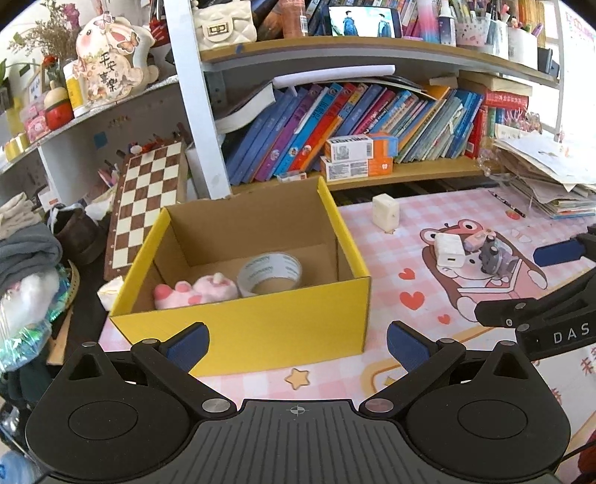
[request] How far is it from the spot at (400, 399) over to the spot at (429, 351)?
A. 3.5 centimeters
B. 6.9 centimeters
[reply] A
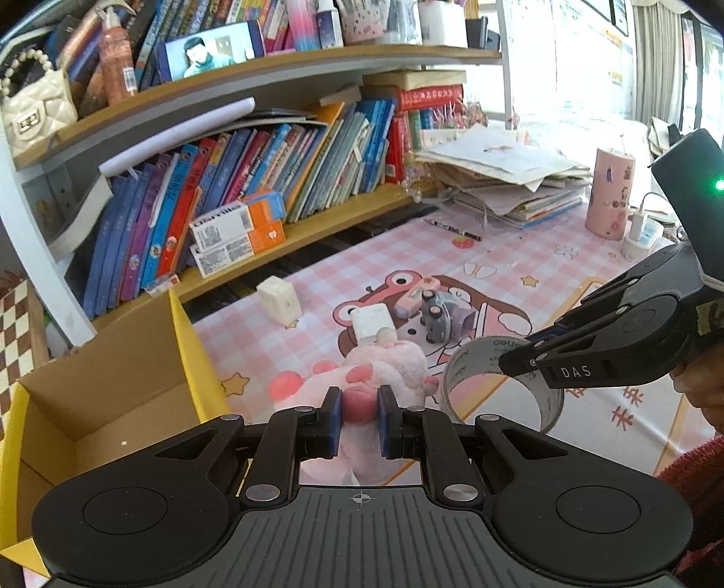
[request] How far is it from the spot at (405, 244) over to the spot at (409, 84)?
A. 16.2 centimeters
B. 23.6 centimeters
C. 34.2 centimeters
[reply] C
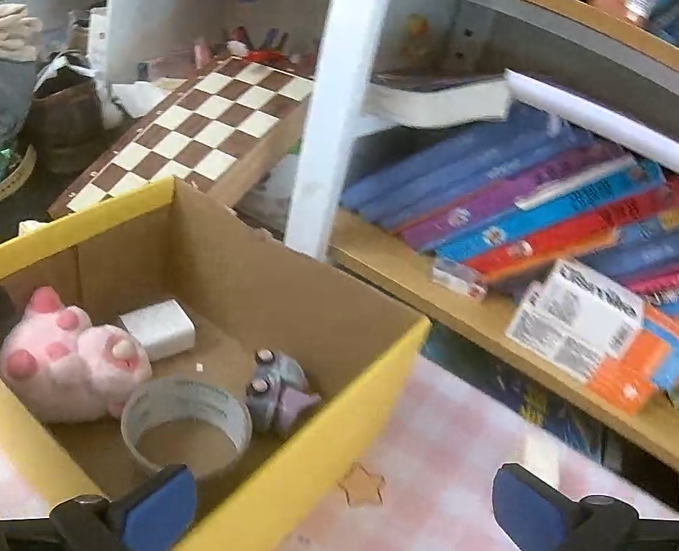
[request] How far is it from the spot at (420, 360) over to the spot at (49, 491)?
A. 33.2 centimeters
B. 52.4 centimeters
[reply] A
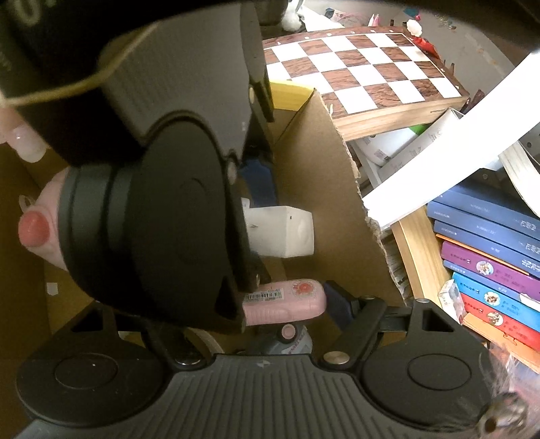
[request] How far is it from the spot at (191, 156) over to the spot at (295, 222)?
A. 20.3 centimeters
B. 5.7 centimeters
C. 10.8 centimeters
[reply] C
